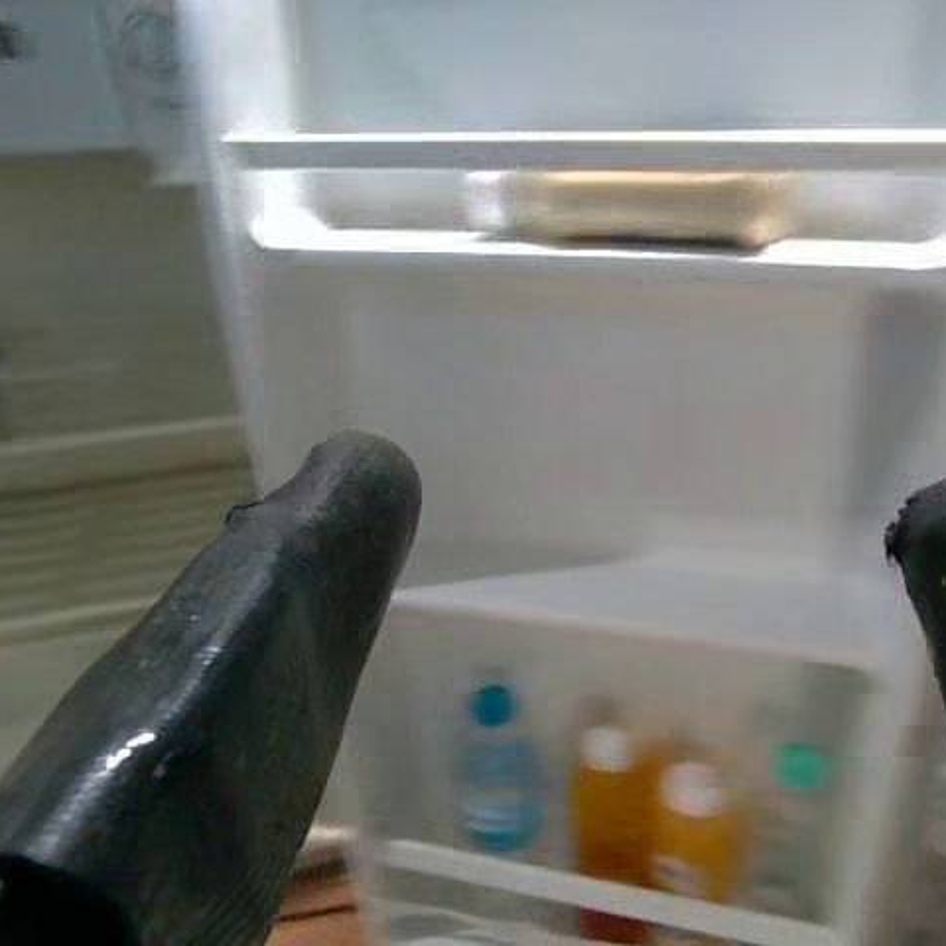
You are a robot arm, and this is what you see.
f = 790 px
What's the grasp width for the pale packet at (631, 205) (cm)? 3.1
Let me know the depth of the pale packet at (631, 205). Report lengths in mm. 342
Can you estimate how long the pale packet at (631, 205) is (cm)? 14.6
